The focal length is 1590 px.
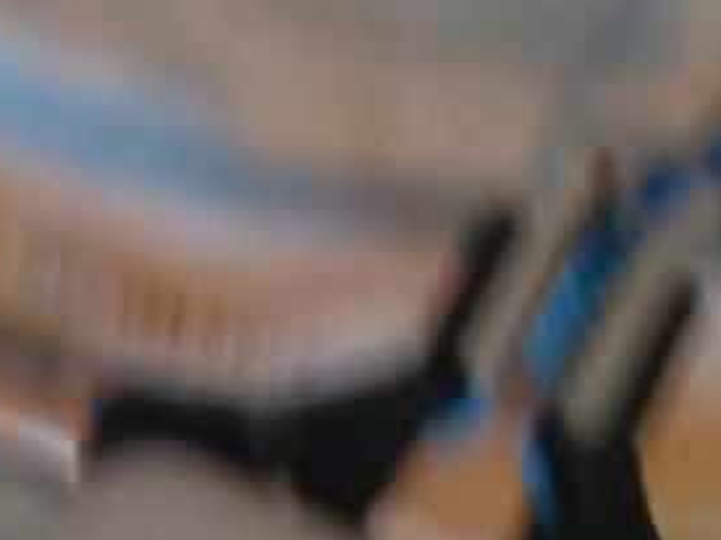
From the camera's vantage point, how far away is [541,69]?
0.358m

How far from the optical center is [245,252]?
0.447m

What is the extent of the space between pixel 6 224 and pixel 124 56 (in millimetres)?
98

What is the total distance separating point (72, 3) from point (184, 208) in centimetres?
8.1

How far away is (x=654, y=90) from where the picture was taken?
357mm

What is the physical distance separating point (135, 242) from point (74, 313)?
0.053 metres

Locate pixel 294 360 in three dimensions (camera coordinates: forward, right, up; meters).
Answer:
(0.491, -0.020, -0.028)

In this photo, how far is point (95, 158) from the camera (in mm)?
423

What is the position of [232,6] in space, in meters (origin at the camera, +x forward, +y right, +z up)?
(0.360, -0.029, 0.060)

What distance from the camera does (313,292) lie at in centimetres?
45.6

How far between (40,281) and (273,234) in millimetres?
90

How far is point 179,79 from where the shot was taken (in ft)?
1.270

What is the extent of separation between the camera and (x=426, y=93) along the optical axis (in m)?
0.372

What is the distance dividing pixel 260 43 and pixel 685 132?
0.325 ft

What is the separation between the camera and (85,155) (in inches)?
16.64

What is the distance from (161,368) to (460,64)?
192mm

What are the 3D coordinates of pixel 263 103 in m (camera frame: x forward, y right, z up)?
(0.388, -0.024, 0.041)

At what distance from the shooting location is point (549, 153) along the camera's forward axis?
1.259 feet
